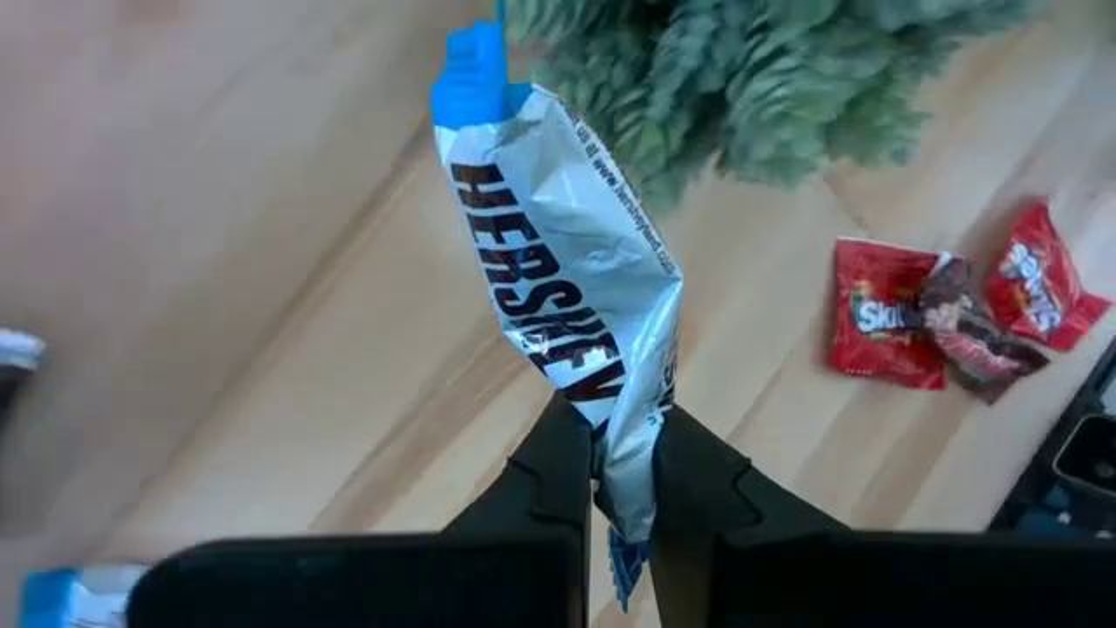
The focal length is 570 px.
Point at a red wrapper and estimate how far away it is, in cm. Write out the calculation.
Pixel: (881, 348)
Opposite edges: (886, 377), (894, 248)
Size in the image = sqrt((894 - 886)^2 + (377 - 248)^2) = 129 px
Physical size ≈ 6.4 cm
Distance from the camera = focal length * physical size / size in the image = 570 * 6.4 / 129 = 28.3 cm
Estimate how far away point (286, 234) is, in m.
0.197
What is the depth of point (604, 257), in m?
0.085
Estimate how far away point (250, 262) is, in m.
0.195
